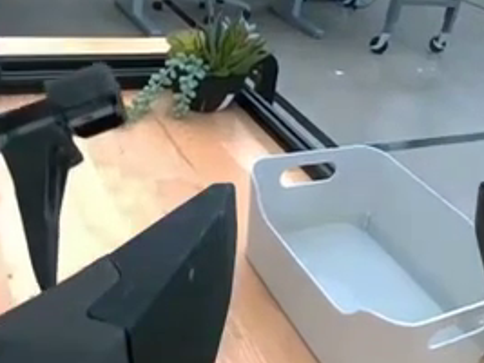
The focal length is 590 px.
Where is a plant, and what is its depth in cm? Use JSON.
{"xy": [205, 64], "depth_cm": 66.9}
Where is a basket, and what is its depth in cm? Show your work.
Position in the image: (361, 274)
Endpoints: (289, 318), (451, 205)
Size in the image = √((451 - 289)² + (318 - 205)²) = 198 px
Physical size ≈ 15.2 cm
Distance = focal length × physical size / size in the image = 590 × 15.2 / 198 = 45.3 cm
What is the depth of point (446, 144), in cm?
272.1
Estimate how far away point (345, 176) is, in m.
0.523
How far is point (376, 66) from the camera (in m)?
3.503
